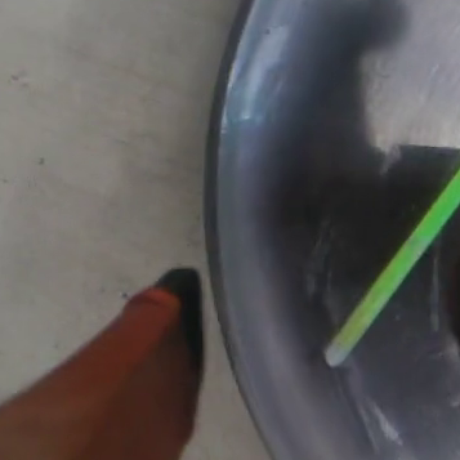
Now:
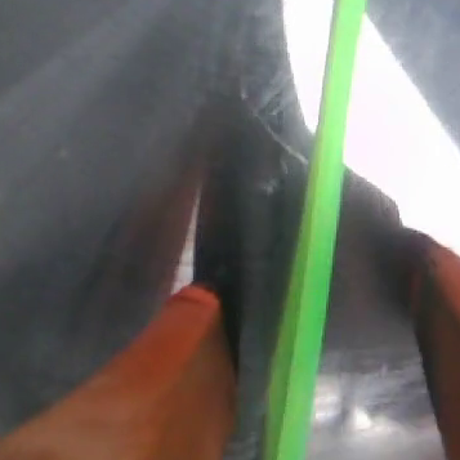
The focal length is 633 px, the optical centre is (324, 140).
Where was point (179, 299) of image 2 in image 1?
on the gripper
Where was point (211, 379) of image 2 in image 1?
on the gripper
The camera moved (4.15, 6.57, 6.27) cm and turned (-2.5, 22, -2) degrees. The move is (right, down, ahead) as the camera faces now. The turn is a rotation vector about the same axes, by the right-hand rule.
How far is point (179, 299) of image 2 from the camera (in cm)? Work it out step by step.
Match in image 1: it moves with the camera, so can't triangulate
Estimated depth: about 10.3 cm
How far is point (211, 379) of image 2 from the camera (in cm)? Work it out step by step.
Match in image 1: it moves with the camera, so can't triangulate
Estimated depth: about 10.0 cm
